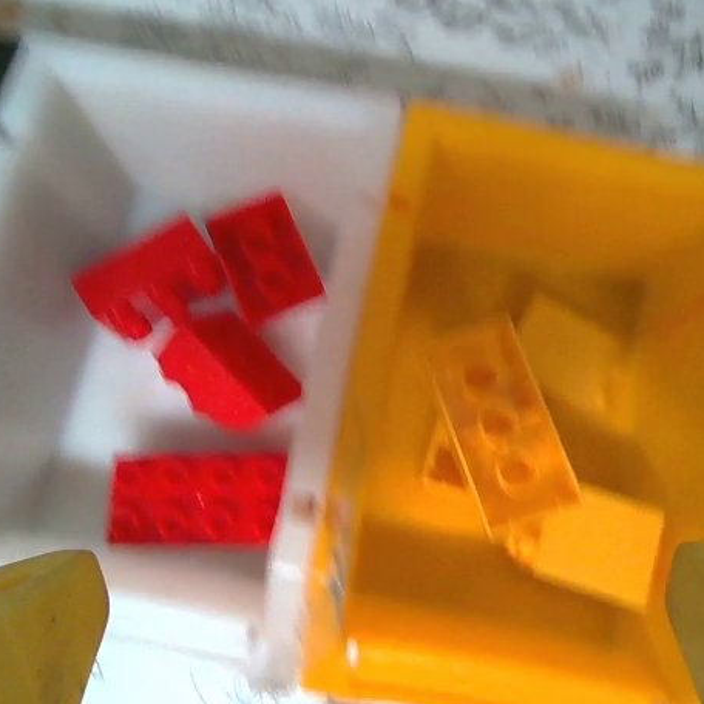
Q1. If we want the gripper closer to the white container at pixel (16, 399), do we nudge it right or left?
A1. left

Q2. Should the red lego at pixel (270, 269) be moved right in order to line up with the stationary gripper?
A2. yes

Q3. Considering only the image, should the orange-yellow container at pixel (658, 249) be slid left or right to align with the gripper?
A3. left

Q4. In the photo, compared with the red lego at pixel (270, 269), is the white container at pixel (16, 399) down or up?
A4. down

Q5. Which way, up or down in the image, would the orange-yellow container at pixel (658, 249) have to slide to end up at the white container at pixel (16, 399)?
A5. down

